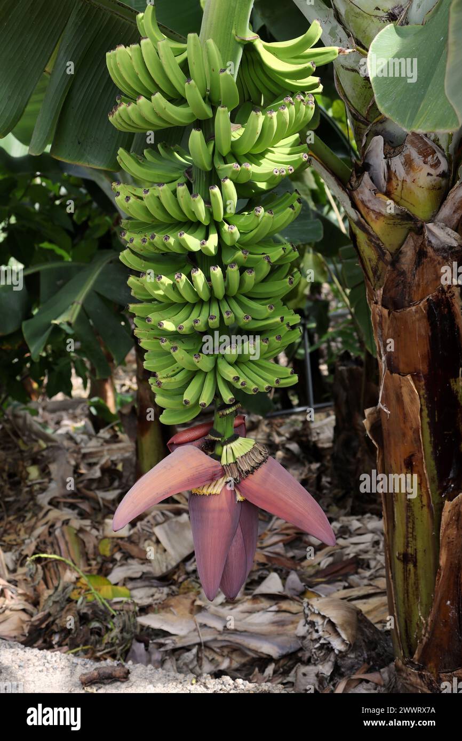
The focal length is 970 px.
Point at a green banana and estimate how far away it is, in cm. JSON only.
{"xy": [213, 70], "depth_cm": 190.1}
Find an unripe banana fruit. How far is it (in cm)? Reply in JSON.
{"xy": [199, 212], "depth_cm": 191.4}
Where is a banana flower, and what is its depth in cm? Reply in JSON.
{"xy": [224, 503], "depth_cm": 192.8}
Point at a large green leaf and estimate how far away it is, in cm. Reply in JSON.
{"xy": [64, 304], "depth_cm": 356.2}
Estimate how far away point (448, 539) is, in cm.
227.5
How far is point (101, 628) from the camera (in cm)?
317.4
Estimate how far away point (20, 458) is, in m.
4.489
